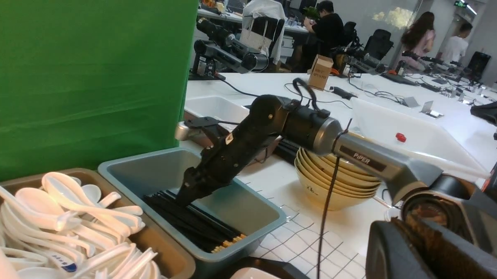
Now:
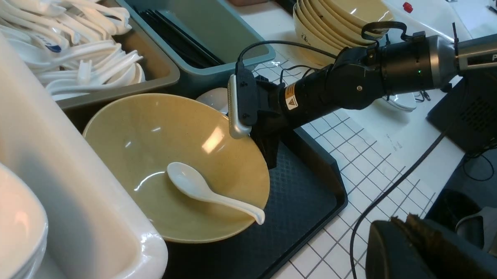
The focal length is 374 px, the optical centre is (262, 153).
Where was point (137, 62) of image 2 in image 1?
[152, 259]
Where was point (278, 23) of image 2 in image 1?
[282, 176]
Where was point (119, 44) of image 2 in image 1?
[133, 244]
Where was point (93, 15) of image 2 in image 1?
[107, 220]
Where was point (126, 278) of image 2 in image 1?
out of view
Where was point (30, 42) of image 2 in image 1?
[46, 264]
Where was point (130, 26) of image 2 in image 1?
[143, 224]
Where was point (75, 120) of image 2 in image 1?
out of view
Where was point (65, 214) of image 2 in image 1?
out of view
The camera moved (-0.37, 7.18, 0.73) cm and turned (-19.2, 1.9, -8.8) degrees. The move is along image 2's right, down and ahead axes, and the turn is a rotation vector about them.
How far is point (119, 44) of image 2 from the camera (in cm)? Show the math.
Same point in image 1: (133, 244)
Lens distortion: small
Corrected for the turn = (133, 244) rotated by (19.2, -1.9, 8.8) degrees = (118, 96)
Parallax in y = 96 - 44 = 52 px
Pixels from centre = 96 - 153 = -57 px
Depth = (focal length * move down - pixels from centre * move ahead) / parallax = (374 * 7.18 - (-57) * 0.73) / 52 = (2685.32 - (-41.61)) / 52 = 2726.93 / 52 = 52.4 cm
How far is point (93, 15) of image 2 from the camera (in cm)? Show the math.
Same point in image 1: (107, 220)
Lens distortion: small
Corrected for the turn = (107, 220) rotated by (19.2, -1.9, 8.8) degrees = (92, 68)
Parallax in y = 68 - 15 = 53 px
Pixels from centre = 68 - 153 = -85 px
Depth = (focal length * move down - pixels from centre * move ahead) / parallax = (374 * 7.18 - (-85) * 0.73) / 53 = (2685.32 - (-62.05)) / 53 = 2747.37 / 53 = 51.8 cm
